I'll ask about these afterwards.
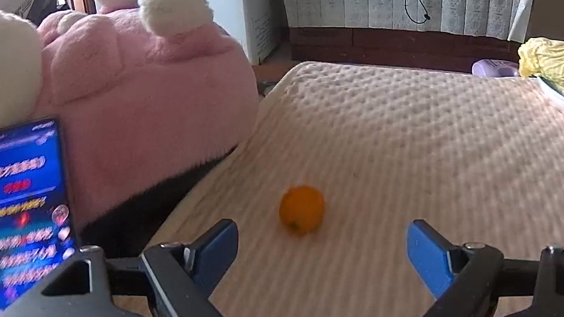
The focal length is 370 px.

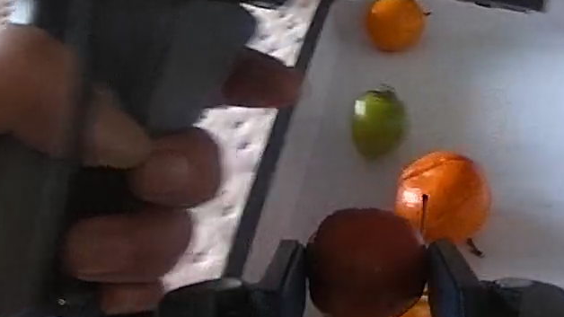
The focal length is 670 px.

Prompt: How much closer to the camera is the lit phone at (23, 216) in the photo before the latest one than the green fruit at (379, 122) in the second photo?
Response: 149 mm.

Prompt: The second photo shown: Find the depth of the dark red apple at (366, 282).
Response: About 122 mm.

